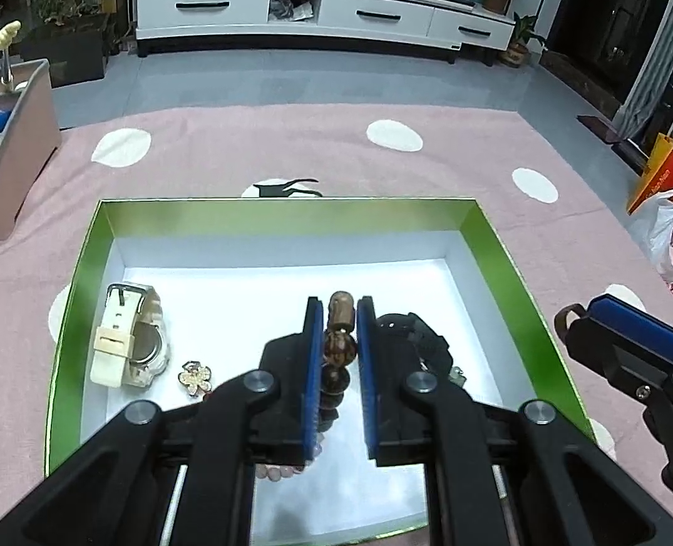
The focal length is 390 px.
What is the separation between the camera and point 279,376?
0.295 feet

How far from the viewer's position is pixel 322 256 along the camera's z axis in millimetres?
296

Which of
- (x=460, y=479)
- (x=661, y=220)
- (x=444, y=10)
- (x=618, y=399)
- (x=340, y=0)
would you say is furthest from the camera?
(x=444, y=10)

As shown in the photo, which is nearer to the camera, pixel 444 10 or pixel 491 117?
pixel 491 117

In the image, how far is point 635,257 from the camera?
1.289 ft

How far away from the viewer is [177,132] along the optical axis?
1.246 feet

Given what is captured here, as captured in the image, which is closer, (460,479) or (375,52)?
(460,479)

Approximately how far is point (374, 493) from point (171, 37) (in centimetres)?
180.4

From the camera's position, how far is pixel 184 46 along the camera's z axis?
1424 millimetres

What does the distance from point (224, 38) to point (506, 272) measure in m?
1.714

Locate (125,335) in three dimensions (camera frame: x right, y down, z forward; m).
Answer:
(-0.112, 0.037, 0.183)

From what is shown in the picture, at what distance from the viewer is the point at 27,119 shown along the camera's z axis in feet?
0.859

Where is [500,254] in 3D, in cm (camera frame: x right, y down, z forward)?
(11.5, -1.0, 25.4)

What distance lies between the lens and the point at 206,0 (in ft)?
4.084

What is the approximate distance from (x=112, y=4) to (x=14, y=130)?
1.581m

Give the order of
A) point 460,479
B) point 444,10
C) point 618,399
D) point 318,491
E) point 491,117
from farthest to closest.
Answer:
point 444,10, point 491,117, point 618,399, point 318,491, point 460,479

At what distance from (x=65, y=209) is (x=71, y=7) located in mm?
1614

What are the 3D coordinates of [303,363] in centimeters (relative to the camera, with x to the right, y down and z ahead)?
(-0.8, 2.2, 9.3)

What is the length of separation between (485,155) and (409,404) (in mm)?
463

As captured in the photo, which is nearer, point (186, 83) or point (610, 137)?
point (186, 83)

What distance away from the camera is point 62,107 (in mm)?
1076

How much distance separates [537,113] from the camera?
167.5cm

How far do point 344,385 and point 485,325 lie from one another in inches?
7.37
